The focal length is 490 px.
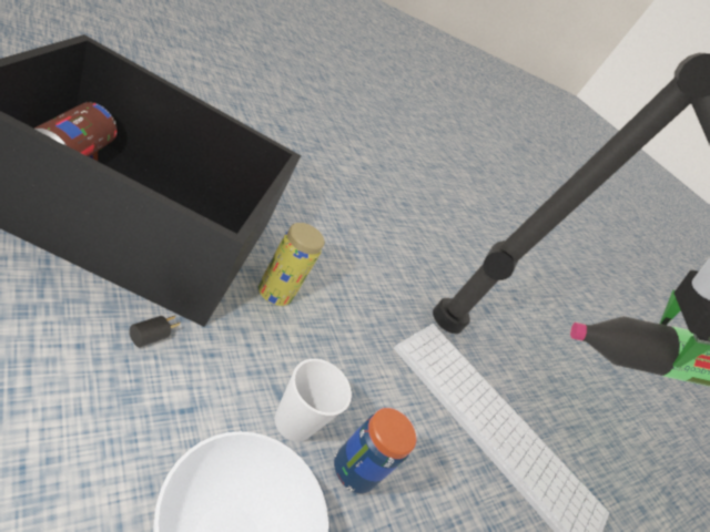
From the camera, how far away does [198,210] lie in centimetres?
88.7

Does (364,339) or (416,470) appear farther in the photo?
(364,339)

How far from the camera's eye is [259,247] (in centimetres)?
89.8

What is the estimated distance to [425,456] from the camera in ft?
2.421

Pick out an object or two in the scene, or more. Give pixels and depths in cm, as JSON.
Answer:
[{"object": "keyboard", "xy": [503, 435], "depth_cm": 82.8}, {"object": "charger", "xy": [151, 330], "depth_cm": 63.3}, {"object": "cup", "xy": [317, 394], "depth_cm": 67.4}, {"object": "jar", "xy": [375, 450], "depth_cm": 58.5}]

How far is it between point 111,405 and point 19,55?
49.8 cm

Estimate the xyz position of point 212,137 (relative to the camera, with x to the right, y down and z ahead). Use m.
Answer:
(-0.249, -0.224, 0.854)

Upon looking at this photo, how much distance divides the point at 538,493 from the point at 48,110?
994 millimetres

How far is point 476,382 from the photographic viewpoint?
89.3cm

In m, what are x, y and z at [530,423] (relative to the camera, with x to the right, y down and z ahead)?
(0.328, 0.295, 0.911)

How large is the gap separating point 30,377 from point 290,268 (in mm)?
357

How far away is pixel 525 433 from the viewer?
0.862 m

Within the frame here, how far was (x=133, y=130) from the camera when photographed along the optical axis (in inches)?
34.22

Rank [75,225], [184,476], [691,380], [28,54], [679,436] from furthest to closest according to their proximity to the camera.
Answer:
[679,436] > [691,380] > [28,54] > [75,225] > [184,476]

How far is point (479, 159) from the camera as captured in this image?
6.307 ft

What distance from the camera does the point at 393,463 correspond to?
588 millimetres

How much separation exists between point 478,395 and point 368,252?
376 millimetres

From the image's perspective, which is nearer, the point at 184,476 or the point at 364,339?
the point at 184,476
